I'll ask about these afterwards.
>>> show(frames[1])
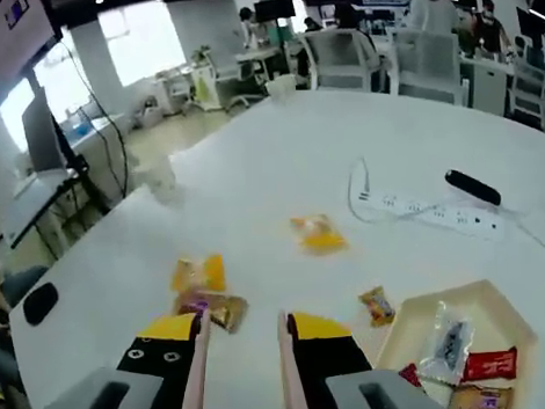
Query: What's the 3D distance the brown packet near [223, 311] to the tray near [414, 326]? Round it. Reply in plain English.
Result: The distance separating the brown packet near [223, 311] and the tray near [414, 326] is roughly 0.21 metres.
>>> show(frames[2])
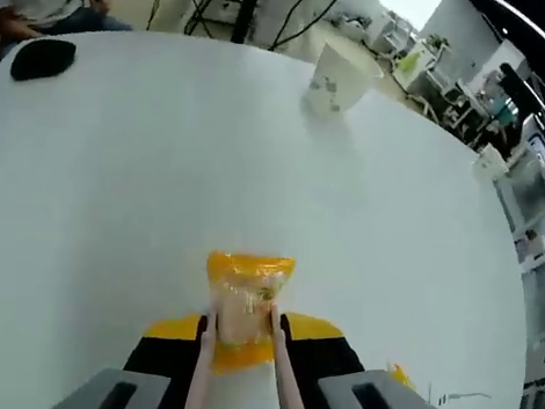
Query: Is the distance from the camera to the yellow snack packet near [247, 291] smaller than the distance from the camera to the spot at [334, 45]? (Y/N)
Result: Y
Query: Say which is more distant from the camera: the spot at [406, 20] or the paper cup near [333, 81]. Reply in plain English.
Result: Of the spot at [406, 20] and the paper cup near [333, 81], the more remote from the camera is the spot at [406, 20].
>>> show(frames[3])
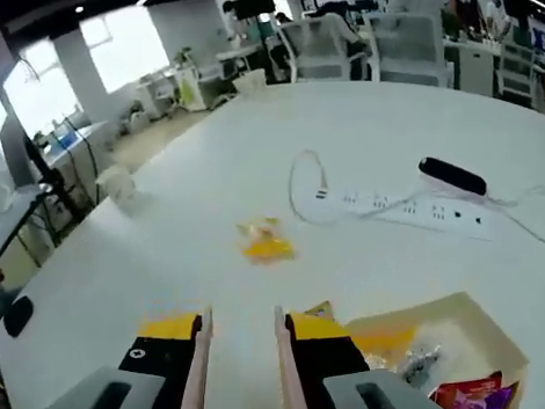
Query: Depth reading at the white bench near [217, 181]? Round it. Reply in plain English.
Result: Relative to the camera, the white bench near [217, 181] sits at a depth of 0.44 metres.
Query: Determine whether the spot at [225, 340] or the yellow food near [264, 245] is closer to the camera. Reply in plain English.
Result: Of the spot at [225, 340] and the yellow food near [264, 245], the one in front from the camera's view is the spot at [225, 340].
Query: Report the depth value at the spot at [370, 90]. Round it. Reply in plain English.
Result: The distance from the camera to the spot at [370, 90] is 0.64 metres.
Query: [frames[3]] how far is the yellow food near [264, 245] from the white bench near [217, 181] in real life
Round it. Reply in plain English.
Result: distance from the white bench near [217, 181] to the yellow food near [264, 245] is roughly 0.20 metres
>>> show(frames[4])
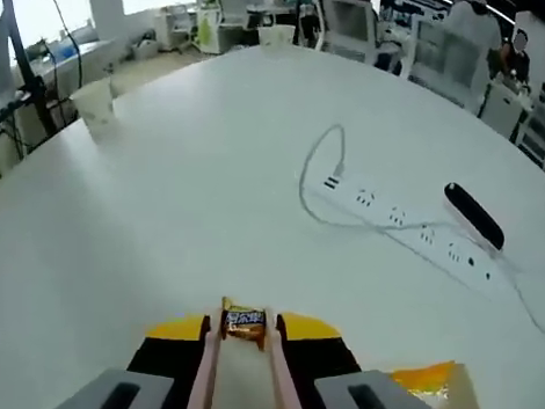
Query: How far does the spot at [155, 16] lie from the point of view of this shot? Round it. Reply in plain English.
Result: Measured from the camera, the spot at [155, 16] is 2.97 metres away.
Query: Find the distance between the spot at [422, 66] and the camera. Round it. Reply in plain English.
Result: The spot at [422, 66] sits 1.06 metres from the camera.
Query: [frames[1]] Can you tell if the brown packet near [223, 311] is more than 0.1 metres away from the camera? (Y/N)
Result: Y
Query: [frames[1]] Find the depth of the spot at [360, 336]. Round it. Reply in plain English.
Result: The camera sees the spot at [360, 336] at a depth of 0.21 metres.
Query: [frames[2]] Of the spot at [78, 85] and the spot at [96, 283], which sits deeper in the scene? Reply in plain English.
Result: Of the spot at [78, 85] and the spot at [96, 283], the more remote from the camera is the spot at [78, 85].
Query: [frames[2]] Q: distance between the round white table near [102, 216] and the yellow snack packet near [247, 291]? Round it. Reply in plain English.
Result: The yellow snack packet near [247, 291] lies at a distance from the round white table near [102, 216] of about 0.11 metres.
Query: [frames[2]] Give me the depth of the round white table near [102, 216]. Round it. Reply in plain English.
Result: The estimated depth of the round white table near [102, 216] from the camera is 0.14 metres.
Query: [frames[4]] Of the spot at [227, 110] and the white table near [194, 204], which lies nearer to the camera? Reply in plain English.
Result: Comparing the spot at [227, 110] with the white table near [194, 204], the nearer to the camera is the white table near [194, 204].
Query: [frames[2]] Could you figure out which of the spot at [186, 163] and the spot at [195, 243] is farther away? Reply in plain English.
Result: When the spot at [186, 163] and the spot at [195, 243] are compared by camera distance, the farther is the spot at [186, 163].
